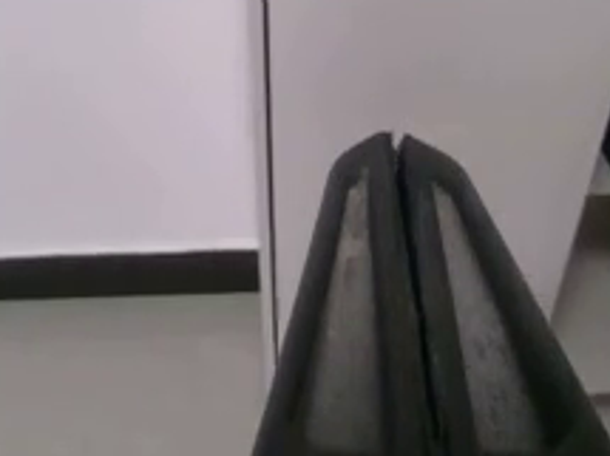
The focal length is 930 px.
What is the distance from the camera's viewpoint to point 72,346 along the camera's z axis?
109.5 centimetres

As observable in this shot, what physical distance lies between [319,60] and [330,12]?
35 millimetres

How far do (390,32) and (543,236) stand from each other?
24.7 centimetres

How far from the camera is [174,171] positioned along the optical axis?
1.016 m

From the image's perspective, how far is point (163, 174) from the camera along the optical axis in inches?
40.09

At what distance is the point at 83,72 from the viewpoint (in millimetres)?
917

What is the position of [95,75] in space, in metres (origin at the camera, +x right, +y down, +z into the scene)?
(-0.207, -0.152, 0.920)

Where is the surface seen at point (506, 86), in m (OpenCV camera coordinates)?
(0.135, -0.096, 0.619)

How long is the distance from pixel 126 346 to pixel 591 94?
2.157ft

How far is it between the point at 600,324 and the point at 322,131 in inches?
18.80

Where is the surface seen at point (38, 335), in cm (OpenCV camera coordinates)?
(-31.4, 12.6, 110.6)

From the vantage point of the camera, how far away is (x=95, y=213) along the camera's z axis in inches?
41.54

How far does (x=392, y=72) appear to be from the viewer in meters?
0.598

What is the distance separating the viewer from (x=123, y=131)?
0.973m

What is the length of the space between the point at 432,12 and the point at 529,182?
0.180m

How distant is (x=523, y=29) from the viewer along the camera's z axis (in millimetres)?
587

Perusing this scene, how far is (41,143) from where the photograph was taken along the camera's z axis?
0.976 meters

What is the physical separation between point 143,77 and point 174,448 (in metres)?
0.400
